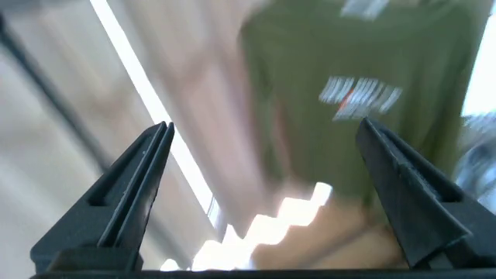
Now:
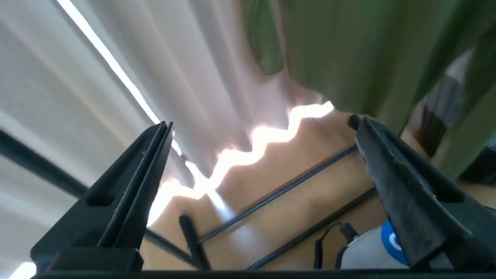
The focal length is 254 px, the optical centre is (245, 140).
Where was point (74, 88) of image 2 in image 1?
hidden
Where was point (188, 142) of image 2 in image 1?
[225, 215]
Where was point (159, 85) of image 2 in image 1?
[210, 174]
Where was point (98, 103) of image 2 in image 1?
[168, 185]
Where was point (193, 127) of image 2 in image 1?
[230, 204]
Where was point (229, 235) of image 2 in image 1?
out of view
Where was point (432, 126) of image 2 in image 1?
hidden
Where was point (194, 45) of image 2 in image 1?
[238, 150]
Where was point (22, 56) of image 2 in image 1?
hidden
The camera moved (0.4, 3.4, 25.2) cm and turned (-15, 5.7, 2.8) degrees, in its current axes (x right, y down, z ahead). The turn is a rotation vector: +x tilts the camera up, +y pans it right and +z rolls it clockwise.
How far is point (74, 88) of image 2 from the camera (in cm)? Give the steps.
In image 1: hidden, so can't triangulate
Depth ~ 55.6 cm
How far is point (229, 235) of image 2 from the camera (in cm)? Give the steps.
In image 1: out of view, so can't triangulate
Depth ~ 84.9 cm
